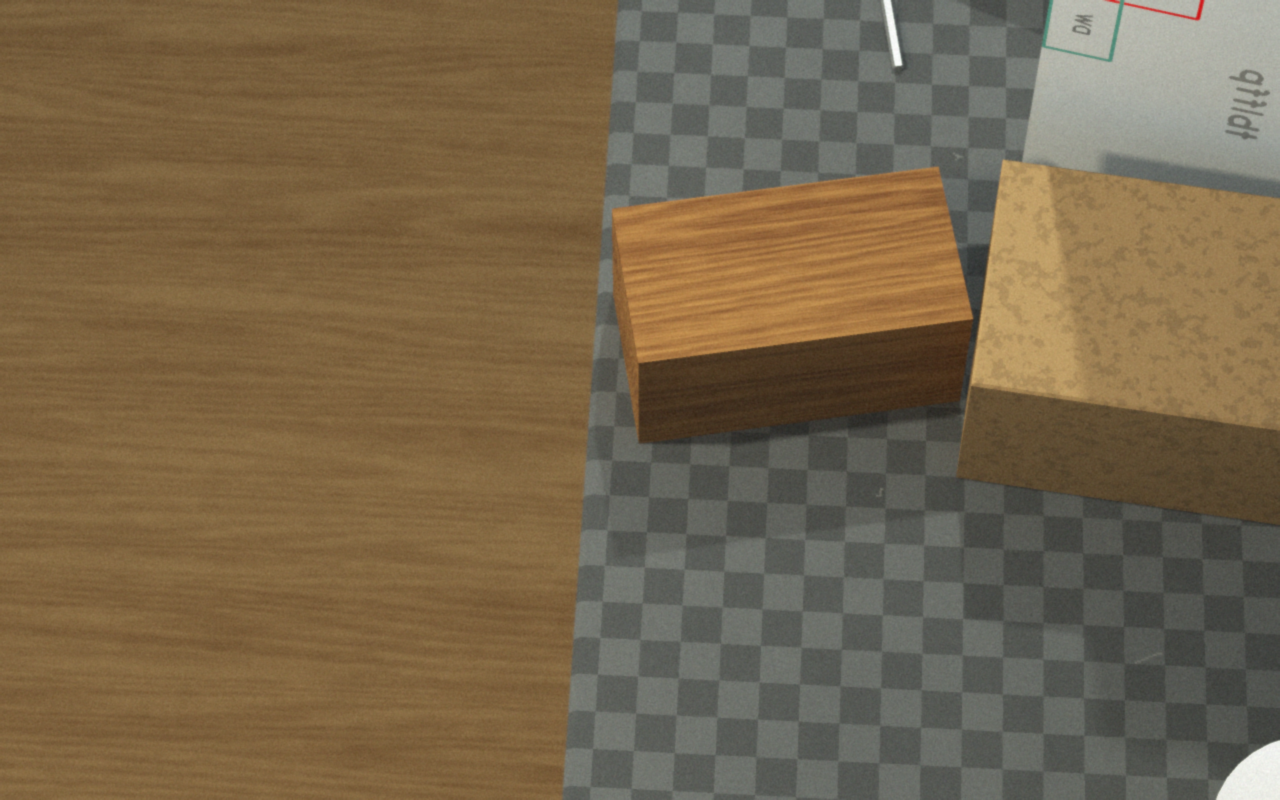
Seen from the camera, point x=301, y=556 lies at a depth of 205.1 centimetres.
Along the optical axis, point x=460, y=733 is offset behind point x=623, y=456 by 94.7 centimetres.
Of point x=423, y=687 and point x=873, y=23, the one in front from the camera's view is point x=873, y=23.
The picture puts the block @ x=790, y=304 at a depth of 101.8 centimetres.
